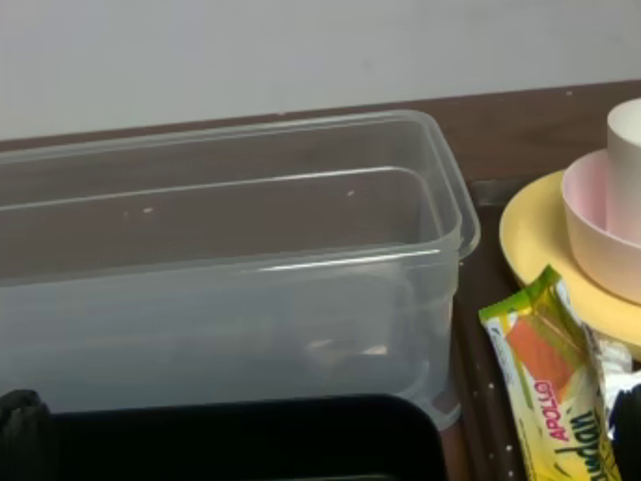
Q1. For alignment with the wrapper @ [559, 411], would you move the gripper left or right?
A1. Right.

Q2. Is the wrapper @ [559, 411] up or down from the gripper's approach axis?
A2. Down.

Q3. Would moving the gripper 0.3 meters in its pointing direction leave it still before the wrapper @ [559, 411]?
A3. No.

